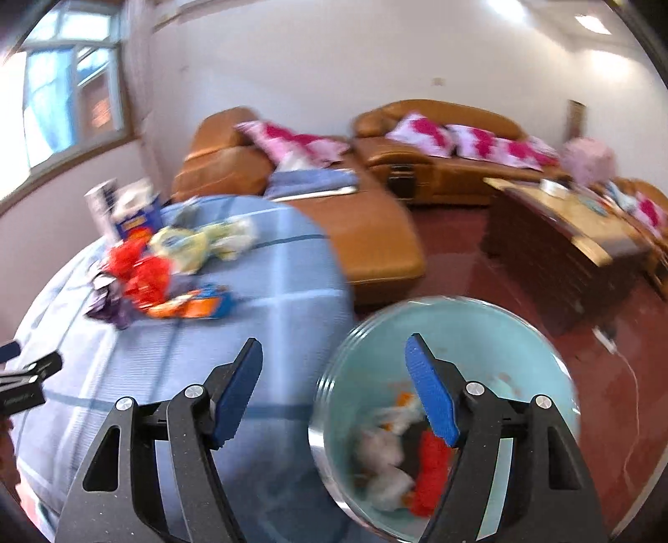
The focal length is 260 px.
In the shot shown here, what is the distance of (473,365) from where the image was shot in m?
0.259

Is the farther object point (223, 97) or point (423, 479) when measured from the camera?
point (223, 97)

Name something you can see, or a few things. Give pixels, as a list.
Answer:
- wooden coffee table (564, 226)
- window (71, 96)

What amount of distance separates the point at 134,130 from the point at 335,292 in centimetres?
265.0

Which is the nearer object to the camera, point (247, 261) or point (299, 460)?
point (299, 460)

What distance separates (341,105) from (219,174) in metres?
1.716

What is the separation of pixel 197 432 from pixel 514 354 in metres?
0.280

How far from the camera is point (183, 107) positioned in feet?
6.044

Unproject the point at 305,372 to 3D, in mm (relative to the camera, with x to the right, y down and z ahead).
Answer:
(-17, 69, 171)

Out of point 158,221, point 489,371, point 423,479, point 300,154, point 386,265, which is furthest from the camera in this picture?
point 300,154

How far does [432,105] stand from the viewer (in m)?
1.943

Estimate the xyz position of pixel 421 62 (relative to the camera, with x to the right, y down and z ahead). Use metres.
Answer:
(0.929, -2.173, 1.857)

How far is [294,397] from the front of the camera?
155 mm

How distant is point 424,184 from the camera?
168.4 cm

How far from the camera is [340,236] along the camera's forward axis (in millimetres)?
813

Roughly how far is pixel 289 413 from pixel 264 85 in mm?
2633

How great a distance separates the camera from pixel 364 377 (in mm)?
242

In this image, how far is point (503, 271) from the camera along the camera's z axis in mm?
1214
